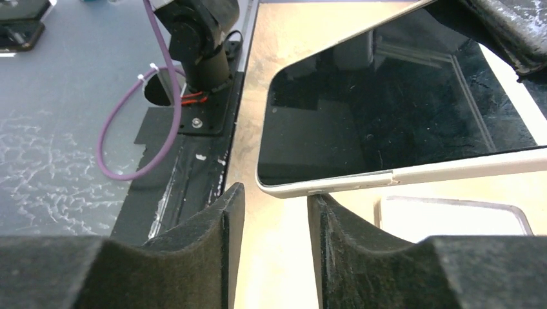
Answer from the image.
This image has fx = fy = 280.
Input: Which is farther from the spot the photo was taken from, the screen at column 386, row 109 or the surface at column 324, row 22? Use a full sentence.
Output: Between the screen at column 386, row 109 and the surface at column 324, row 22, the more distant from the lens is the surface at column 324, row 22.
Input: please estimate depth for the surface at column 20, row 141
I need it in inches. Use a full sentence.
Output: The distance between the lens and the surface at column 20, row 141 is 15.0 in.
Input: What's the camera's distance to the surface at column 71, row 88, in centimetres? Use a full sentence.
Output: The surface at column 71, row 88 sits 43.5 cm from the camera.
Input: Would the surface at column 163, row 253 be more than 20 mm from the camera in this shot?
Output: Yes.
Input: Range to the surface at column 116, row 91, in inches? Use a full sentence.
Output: The camera sees the surface at column 116, row 91 at a depth of 16.7 in.
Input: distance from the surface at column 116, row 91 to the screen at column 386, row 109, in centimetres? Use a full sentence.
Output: The direct distance between the surface at column 116, row 91 and the screen at column 386, row 109 works out to 43.8 cm.
